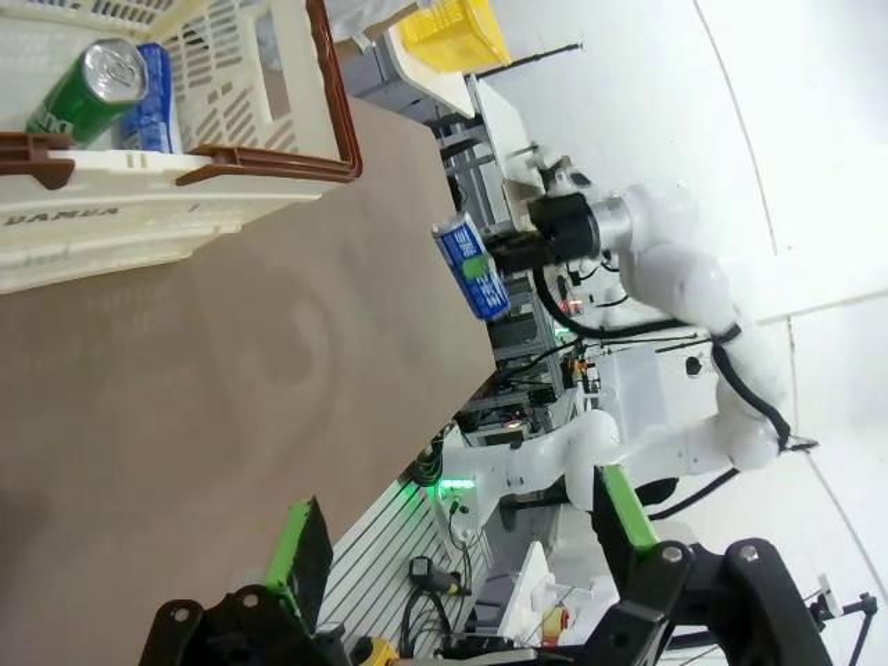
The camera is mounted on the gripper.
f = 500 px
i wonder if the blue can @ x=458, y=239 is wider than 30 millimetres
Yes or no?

yes

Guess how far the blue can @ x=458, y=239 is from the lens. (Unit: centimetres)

58.9 centimetres.

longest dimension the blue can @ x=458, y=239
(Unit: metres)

0.136 metres, roughly.

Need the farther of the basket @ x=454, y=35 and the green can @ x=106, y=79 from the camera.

The basket sits farther back.

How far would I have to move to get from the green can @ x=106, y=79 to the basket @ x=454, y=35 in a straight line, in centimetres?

~109.4 centimetres

